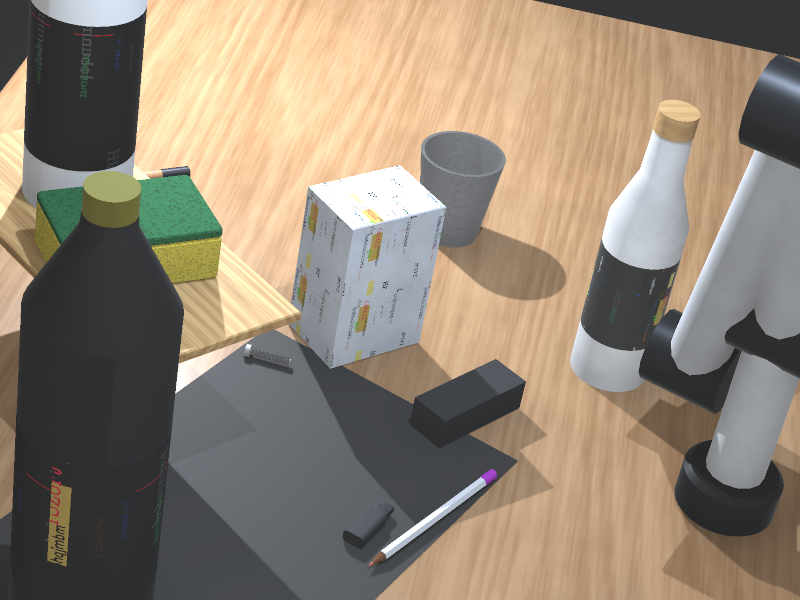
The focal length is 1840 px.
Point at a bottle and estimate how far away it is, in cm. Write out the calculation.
Location: (94, 408)
Edges: (18, 383), (175, 390)
Apparent size = √((175 − 18)² + (390 − 383)²) = 157 px
True size ≈ 8.6 cm
Distance = focal length × true size ÷ apparent size = 1840 × 8.6 ÷ 157 = 100.8 cm
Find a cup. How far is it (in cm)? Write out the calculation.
Location: (461, 181)
Edges: (459, 246), (464, 132)
Apparent size = √((464 − 459)² + (246 − 132)²) = 114 px
True size ≈ 9.5 cm
Distance = focal length × true size ÷ apparent size = 1840 × 9.5 ÷ 114 = 153.3 cm
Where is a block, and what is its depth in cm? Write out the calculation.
Location: (467, 403)
Edges: (455, 378), (480, 427)
Apparent size = √((480 − 455)² + (427 − 378)²) = 55 px
True size ≈ 4.0 cm
Distance = focal length × true size ÷ apparent size = 1840 × 4.0 ÷ 55 = 133.8 cm
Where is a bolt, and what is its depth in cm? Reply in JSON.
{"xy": [266, 355], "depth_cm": 136.3}
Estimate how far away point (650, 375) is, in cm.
130.2
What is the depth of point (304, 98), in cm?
169.3
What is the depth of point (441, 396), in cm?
132.4
